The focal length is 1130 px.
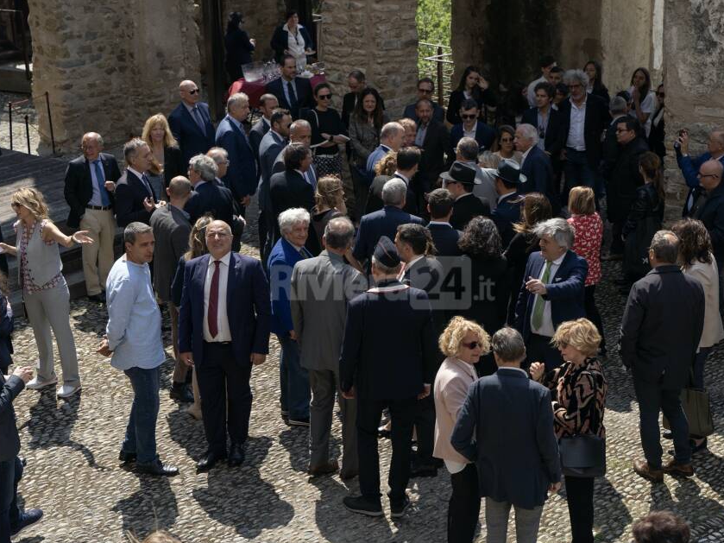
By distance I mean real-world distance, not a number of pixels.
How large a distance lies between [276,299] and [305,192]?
5.78 ft

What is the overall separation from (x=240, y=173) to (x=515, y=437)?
6013 millimetres

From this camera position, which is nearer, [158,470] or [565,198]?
[158,470]

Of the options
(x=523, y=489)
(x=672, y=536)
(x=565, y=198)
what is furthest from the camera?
(x=565, y=198)

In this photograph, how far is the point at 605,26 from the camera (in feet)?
52.7

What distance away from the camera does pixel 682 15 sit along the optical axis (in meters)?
9.88

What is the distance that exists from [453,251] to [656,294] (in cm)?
151

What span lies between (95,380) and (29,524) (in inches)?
84.3

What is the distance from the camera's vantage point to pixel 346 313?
7.24 m

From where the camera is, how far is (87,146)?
1029cm

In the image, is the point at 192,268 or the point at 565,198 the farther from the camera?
the point at 565,198

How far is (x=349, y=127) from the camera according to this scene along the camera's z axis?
1175 cm

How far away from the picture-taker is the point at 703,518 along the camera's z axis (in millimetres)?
6928

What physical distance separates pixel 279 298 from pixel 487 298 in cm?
145

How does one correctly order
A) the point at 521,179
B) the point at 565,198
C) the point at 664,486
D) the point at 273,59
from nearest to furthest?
the point at 664,486 → the point at 521,179 → the point at 565,198 → the point at 273,59

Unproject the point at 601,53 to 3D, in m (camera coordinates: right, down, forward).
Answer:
(3.45, -3.13, 16.17)

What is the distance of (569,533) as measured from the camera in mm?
6849

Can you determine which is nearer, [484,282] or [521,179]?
[484,282]

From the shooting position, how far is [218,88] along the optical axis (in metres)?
19.0

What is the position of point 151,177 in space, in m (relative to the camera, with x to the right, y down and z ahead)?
(-2.02, -0.90, 10.88)

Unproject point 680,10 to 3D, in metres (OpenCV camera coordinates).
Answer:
(2.80, -2.30, 9.88)

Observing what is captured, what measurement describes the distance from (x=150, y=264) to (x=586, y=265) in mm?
4614

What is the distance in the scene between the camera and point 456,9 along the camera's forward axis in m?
17.0
